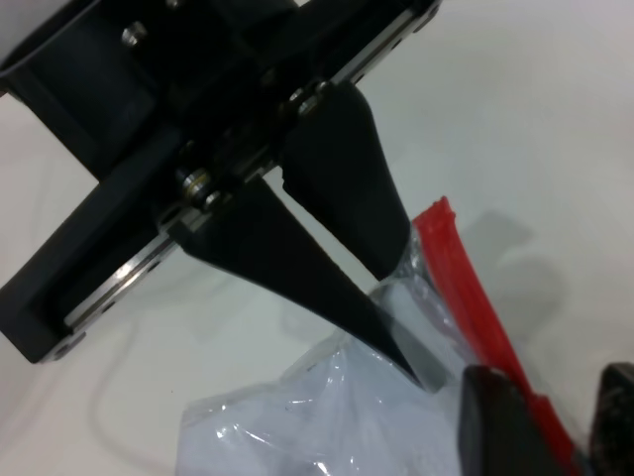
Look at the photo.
(1) Estimate how far the spot at pixel (346, 459) lies from the spot at pixel (596, 137) in the physical scene. Use millimetres.
Solution: 184
(2) Estimate how far the spot at pixel (524, 288) lies from the spot at pixel (423, 74) in the physical scene. Use millimetres.
Solution: 159
(3) Estimate how far the spot at pixel (132, 175) lies from the spot at pixel (411, 188) in the physical scene. Use millimetres.
Solution: 200
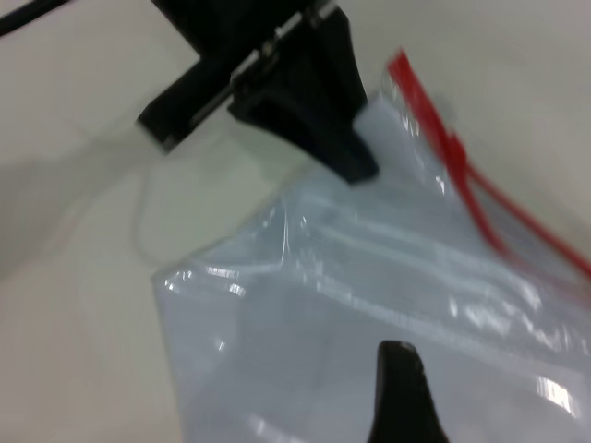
(4) Estimate how far the spot at pixel (398, 372) lies from the spot at pixel (41, 421) in the physical scene. Use millimetres.
Solution: 296
(5) Estimate how far the spot at pixel (31, 191) lies from the spot at pixel (97, 169) in the physical scene. Use millimetres.
Solution: 56
(6) Estimate how far the spot at pixel (539, 171) lies from the spot at pixel (82, 392) in the physical scene. Use millimetres.
Solution: 293
